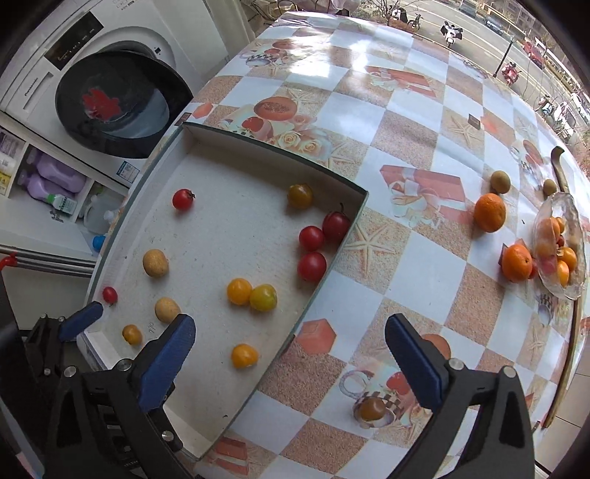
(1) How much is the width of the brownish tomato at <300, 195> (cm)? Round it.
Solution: About 2 cm.
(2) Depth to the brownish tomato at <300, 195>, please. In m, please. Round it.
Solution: About 0.18 m.
